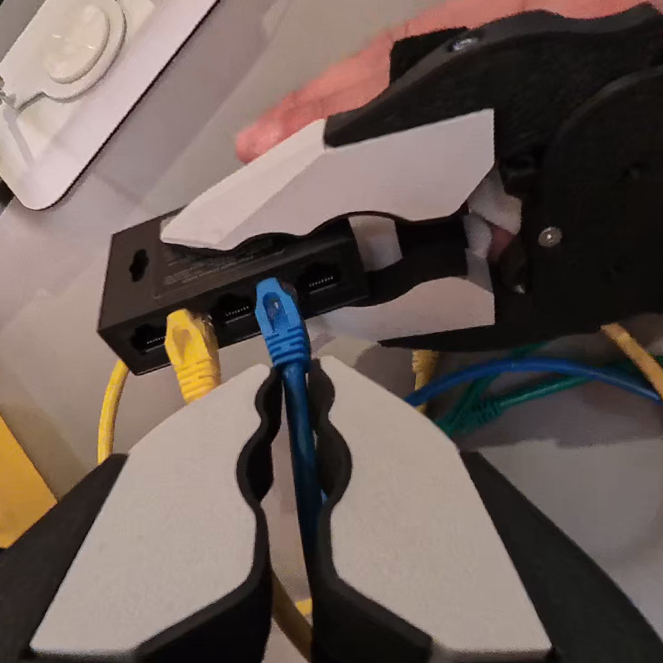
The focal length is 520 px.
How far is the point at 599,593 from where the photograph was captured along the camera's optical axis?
6.8 centimetres

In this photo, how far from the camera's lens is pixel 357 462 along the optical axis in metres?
0.09

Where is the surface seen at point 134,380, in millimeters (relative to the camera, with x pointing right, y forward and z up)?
(-124, 308, -34)

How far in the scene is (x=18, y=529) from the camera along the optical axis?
9.50 inches

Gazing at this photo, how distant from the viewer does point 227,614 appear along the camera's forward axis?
61 mm

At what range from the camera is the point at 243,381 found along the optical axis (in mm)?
113

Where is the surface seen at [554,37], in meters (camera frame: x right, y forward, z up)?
(0.045, 0.123, 0.059)

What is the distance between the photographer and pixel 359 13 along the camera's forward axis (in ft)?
1.11

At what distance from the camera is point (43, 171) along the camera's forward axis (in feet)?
1.29

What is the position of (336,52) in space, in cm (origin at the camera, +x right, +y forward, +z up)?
(-0.1, 33.5, 15.8)

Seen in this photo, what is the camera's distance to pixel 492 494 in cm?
8.4

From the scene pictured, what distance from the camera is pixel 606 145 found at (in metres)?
0.13
